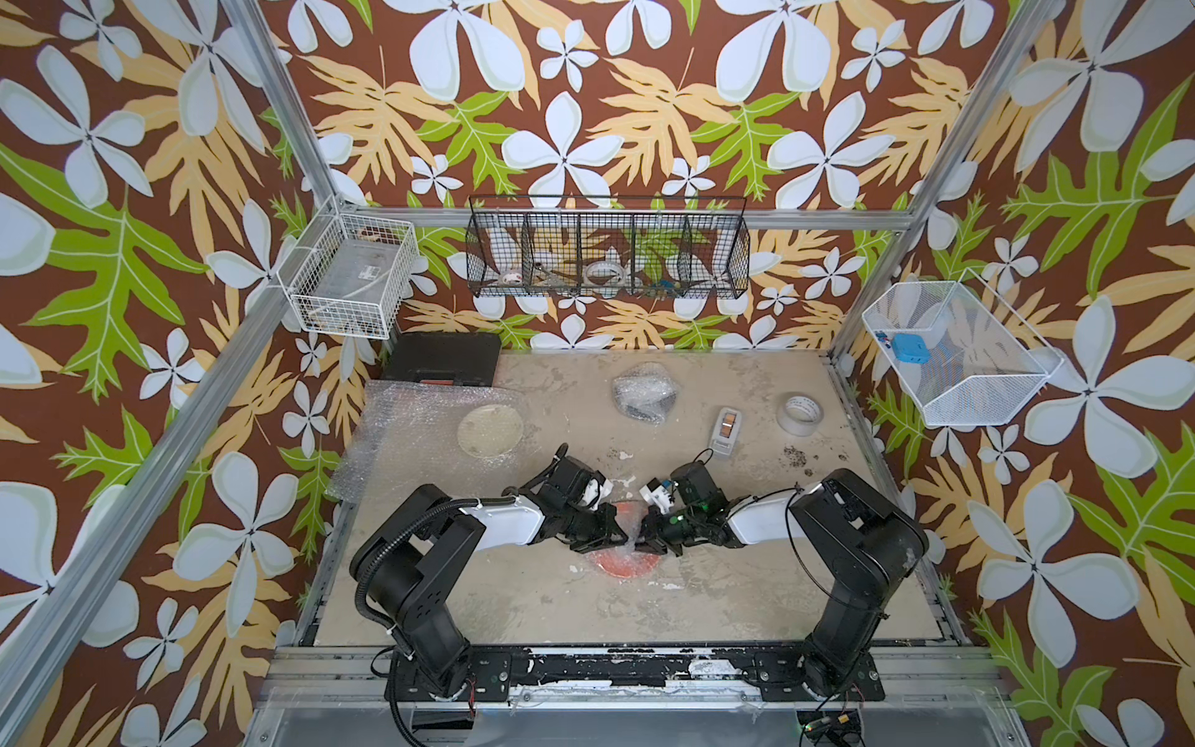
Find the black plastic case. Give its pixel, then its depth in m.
(455, 358), 1.210 m
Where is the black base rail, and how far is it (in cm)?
(590, 673), 76.5 cm
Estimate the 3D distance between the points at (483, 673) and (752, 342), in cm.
100.4
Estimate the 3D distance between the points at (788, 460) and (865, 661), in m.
0.396
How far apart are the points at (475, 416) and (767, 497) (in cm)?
68.0
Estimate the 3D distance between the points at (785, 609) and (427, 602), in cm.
65.5
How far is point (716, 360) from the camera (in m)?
1.220
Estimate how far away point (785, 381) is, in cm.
118.0
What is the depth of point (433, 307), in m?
1.144
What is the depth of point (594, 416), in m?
1.092
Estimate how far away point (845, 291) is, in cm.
112.0
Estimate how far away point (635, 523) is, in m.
0.859
